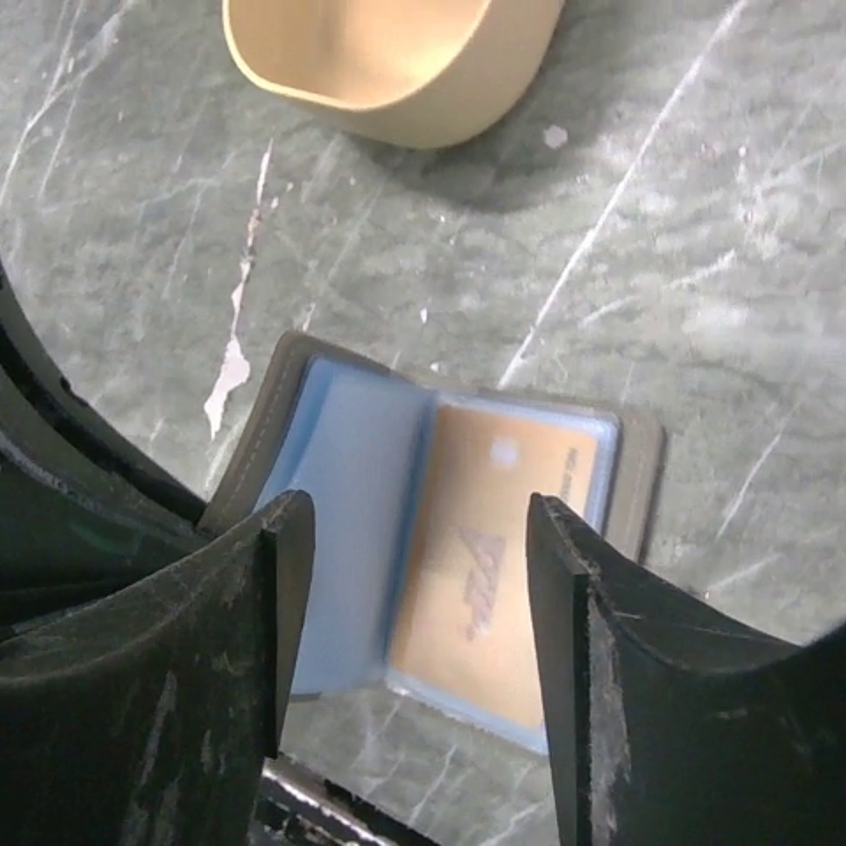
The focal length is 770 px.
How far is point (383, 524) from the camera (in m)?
0.23
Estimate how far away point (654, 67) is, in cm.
21.9
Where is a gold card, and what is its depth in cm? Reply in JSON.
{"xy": [503, 459], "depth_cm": 23.0}
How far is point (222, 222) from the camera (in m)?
0.30
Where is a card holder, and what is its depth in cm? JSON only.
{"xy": [420, 457], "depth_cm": 23.9}
